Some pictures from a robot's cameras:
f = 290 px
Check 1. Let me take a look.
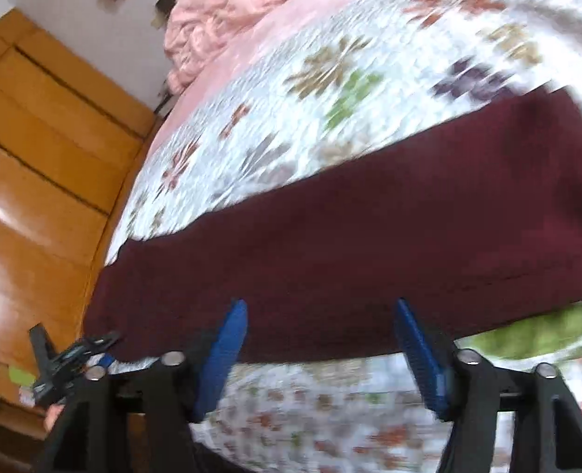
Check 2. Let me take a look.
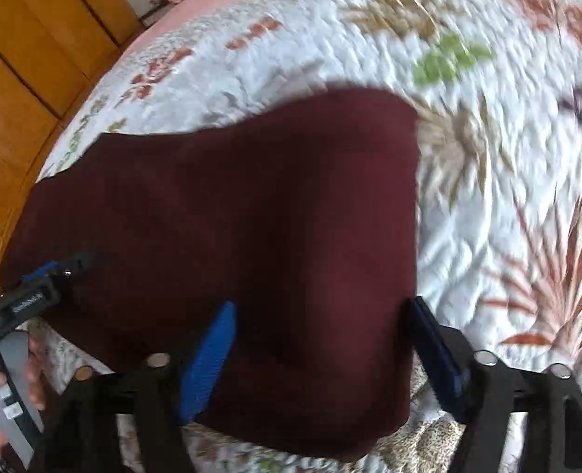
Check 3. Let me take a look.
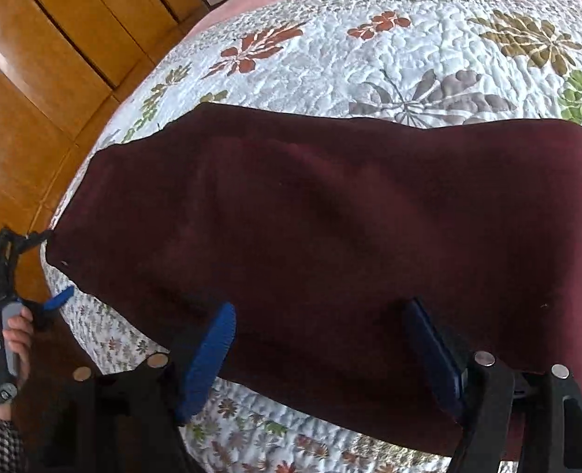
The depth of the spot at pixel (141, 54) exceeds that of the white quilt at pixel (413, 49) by 48.7 inches.
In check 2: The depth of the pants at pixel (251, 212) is 5.2 inches.
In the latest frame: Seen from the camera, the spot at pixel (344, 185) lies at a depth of 5.8 inches.
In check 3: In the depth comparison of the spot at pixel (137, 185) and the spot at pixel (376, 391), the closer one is the spot at pixel (376, 391).
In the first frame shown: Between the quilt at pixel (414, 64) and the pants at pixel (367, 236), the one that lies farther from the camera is the quilt.
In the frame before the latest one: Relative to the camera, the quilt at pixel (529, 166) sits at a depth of 4.6 inches.
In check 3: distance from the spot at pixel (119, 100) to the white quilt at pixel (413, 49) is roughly 73.1 inches
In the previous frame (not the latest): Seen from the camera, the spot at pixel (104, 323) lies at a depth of 5.8 inches.
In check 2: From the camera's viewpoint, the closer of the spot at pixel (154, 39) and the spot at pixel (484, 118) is the spot at pixel (484, 118).
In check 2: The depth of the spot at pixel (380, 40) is 8.3 inches.
